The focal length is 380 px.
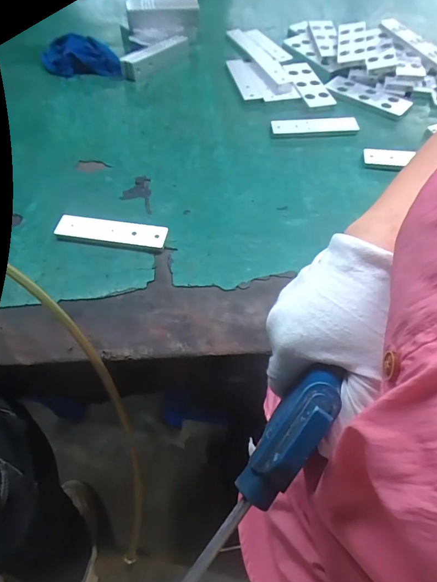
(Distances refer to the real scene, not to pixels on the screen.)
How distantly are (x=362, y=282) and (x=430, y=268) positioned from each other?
0.179ft

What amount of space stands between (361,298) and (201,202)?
41.6 centimetres

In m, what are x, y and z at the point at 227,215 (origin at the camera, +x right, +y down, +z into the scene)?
(0.013, -0.113, 0.572)

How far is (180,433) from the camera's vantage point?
3.660 feet

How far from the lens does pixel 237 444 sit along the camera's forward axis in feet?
3.446

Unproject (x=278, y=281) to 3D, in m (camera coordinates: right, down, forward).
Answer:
(0.078, -0.012, 0.499)

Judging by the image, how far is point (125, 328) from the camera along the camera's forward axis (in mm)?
457

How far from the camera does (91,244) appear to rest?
0.527 meters

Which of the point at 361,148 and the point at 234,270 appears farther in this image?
the point at 361,148

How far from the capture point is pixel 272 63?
0.803m

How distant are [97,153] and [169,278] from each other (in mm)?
289

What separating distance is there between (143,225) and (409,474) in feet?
1.525

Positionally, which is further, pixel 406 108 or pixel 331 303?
pixel 406 108

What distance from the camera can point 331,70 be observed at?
0.785 meters

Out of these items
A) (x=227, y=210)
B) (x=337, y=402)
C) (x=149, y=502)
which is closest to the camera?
(x=337, y=402)

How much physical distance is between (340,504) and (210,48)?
92.5 centimetres

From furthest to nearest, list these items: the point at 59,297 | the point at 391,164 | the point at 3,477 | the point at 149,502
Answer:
the point at 149,502, the point at 391,164, the point at 59,297, the point at 3,477

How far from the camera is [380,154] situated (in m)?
0.638

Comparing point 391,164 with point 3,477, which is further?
point 391,164

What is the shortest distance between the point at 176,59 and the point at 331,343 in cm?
82.4

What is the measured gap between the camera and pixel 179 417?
3.422 feet

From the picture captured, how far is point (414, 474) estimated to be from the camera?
0.137 meters

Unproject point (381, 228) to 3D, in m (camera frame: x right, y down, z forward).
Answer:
(0.096, -0.037, 0.224)
